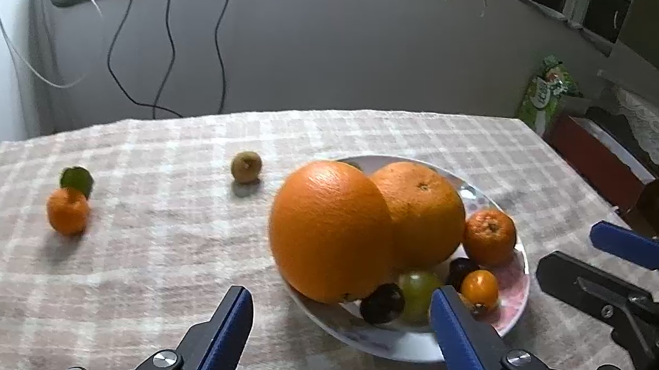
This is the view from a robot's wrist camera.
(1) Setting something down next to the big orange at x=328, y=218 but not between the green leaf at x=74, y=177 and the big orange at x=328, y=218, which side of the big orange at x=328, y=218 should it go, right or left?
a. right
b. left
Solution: a
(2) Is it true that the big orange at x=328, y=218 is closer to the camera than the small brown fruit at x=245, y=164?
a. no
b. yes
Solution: b
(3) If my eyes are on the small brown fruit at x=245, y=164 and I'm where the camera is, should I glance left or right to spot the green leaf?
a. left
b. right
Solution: a
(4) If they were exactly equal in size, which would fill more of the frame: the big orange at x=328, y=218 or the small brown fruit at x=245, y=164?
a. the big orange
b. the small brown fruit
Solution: a
